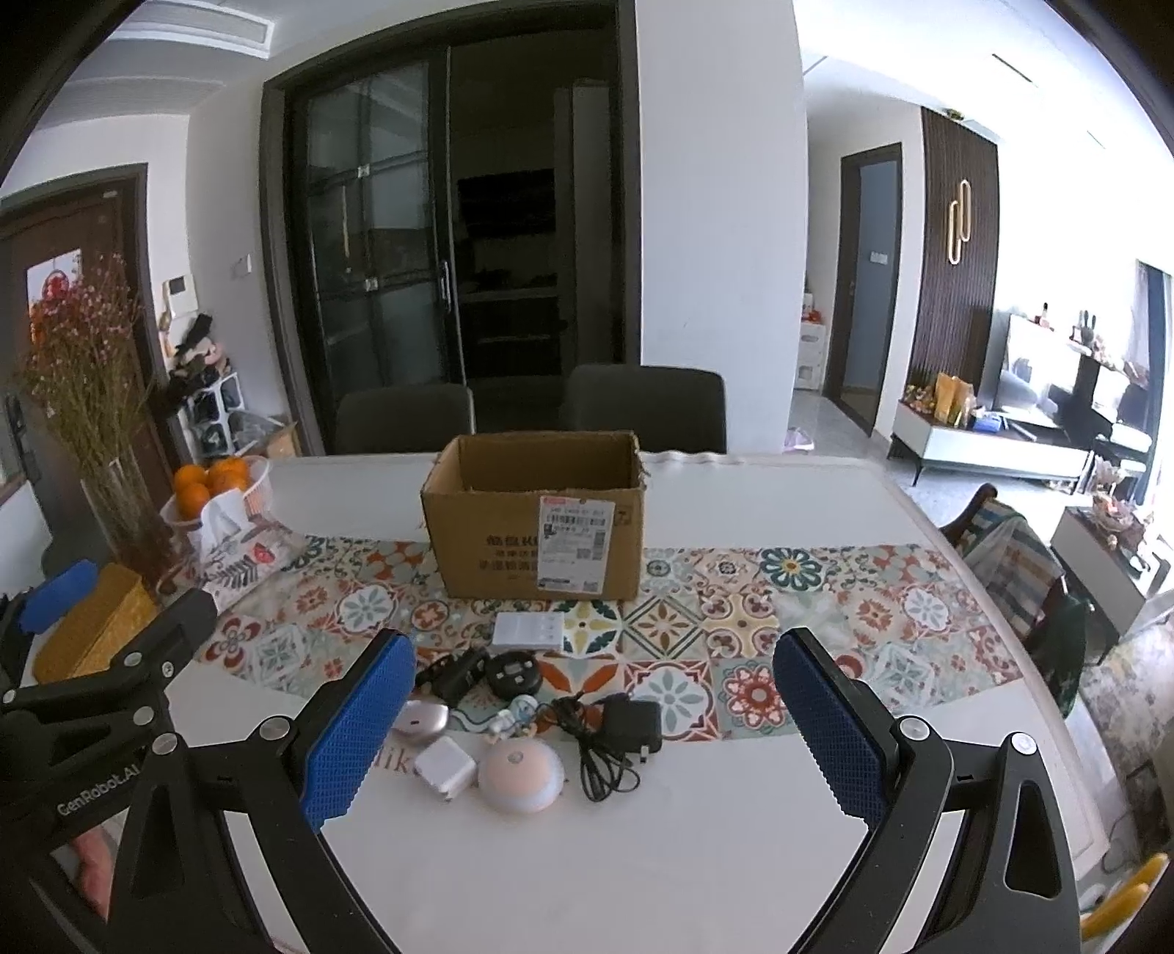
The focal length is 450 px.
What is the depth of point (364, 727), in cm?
8.1
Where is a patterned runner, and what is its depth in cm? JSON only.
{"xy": [793, 610], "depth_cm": 50.1}
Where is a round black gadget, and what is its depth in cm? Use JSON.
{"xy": [516, 672], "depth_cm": 41.1}
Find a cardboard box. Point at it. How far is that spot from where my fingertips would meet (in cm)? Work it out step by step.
Where the fingertips would meet: at (597, 630), depth ≈ 12.9 cm
Cardboard box: at (534, 533), depth ≈ 46.4 cm
Ahead = object depth - fingertip depth = 46.4 - 12.9 = 33.5 cm
Right of the fingertips ≈ -6.2 cm
Down from the fingertips ≈ -0.8 cm
Distance = √(ahead² + right² + down²) = √(33.5² + (-6.2)² + (-0.8)²) = 34.1 cm
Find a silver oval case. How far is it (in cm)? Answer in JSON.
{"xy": [420, 718], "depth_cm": 35.9}
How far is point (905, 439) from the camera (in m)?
2.253
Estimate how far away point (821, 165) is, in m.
2.602
